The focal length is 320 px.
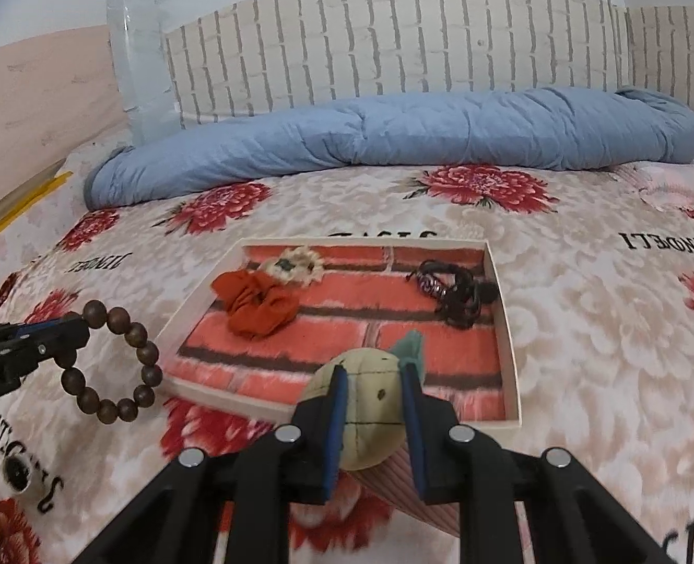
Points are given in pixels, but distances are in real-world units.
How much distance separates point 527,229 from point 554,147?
0.367 metres

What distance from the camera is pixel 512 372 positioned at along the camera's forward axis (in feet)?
0.689

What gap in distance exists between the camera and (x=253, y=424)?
23.9 cm

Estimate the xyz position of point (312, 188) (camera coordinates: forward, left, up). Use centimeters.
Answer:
(64.9, 7.3, 19.3)

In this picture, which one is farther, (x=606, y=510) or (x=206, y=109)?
(x=206, y=109)

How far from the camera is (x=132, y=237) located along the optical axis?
0.634 meters

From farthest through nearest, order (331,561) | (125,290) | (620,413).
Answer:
(125,290)
(620,413)
(331,561)

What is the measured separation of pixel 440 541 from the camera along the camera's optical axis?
148mm

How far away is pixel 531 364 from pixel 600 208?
0.435 meters

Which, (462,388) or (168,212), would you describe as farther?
(168,212)

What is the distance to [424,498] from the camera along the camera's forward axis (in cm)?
5.8

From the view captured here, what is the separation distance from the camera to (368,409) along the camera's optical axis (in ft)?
0.366

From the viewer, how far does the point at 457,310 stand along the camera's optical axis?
285 millimetres

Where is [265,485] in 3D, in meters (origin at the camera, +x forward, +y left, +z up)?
(0.056, 0.018, -0.042)

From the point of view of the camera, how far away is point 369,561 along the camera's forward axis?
14.4 cm

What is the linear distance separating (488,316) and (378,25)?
1045 mm

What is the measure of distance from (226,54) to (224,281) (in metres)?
1.089

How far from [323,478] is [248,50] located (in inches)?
50.84

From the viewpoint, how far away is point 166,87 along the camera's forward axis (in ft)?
3.279

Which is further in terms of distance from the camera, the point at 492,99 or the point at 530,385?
the point at 492,99

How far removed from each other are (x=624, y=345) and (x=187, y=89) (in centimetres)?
148.0

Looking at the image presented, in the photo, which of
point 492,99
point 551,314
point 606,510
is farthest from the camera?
point 492,99

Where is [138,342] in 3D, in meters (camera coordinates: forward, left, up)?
(0.203, 0.159, -0.044)
